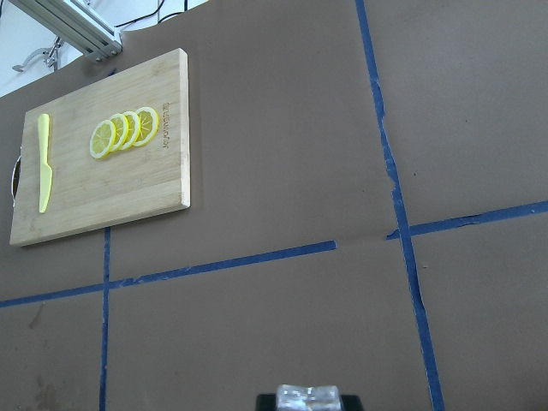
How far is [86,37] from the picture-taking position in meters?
0.61

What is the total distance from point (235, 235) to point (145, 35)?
0.38 m

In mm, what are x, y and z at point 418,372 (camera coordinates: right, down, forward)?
(132, 156, 365)

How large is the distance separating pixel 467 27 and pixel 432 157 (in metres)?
0.15

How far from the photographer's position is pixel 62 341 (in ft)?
1.79

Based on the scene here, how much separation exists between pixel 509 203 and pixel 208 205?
33.4 cm

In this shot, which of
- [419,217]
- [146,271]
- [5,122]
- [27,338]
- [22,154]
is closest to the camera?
[419,217]

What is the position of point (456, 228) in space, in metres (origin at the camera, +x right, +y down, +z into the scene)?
(0.176, 0.023, 0.383)

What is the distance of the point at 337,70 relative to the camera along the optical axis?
47.9 cm

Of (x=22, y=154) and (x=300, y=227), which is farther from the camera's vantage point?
(x=22, y=154)

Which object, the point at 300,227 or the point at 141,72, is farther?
the point at 141,72

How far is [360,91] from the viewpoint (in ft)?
1.51

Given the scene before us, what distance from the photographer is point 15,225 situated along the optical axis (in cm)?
62.6

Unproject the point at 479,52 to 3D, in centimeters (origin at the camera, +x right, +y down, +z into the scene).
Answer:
(21.4, -15.9, 41.5)

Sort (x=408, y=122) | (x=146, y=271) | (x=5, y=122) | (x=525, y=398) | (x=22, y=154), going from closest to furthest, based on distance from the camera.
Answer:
(x=525, y=398), (x=408, y=122), (x=146, y=271), (x=22, y=154), (x=5, y=122)

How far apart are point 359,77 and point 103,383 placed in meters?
0.49

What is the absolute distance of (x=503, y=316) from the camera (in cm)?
34.9

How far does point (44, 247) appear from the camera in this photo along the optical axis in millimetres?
610

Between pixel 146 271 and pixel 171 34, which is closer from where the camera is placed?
pixel 146 271

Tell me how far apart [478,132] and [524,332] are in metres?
0.19

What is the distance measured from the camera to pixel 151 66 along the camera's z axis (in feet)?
1.93

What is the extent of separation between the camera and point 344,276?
415 mm

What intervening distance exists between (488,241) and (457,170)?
2.96 inches
